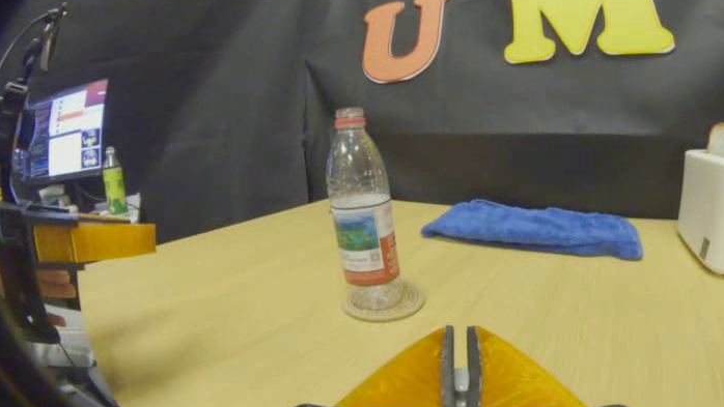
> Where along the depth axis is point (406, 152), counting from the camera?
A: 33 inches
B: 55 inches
A: 33 inches
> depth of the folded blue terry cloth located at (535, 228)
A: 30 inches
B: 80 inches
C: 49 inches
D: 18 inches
D: 18 inches
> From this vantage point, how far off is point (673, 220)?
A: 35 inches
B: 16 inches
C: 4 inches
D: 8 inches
B: 16 inches
